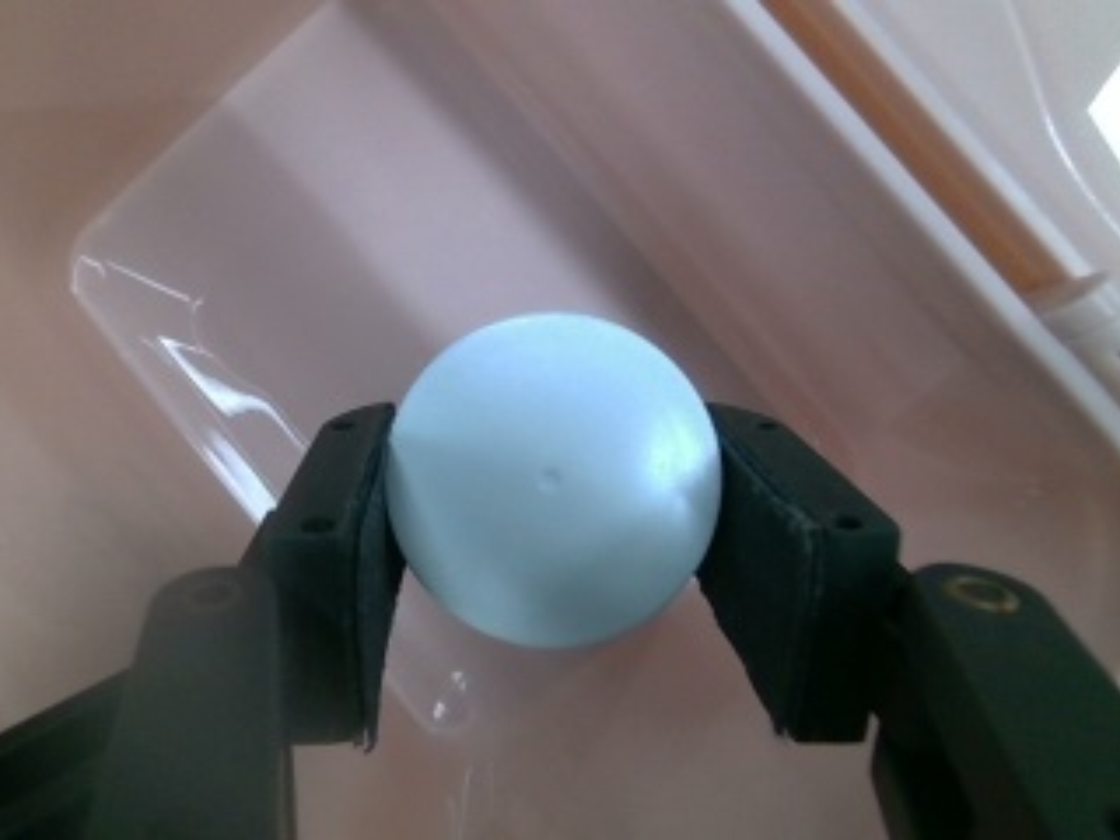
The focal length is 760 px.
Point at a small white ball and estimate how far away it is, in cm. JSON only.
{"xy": [554, 467], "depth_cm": 8.8}
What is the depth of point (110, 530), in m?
0.182
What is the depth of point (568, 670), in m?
0.230
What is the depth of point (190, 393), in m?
0.238
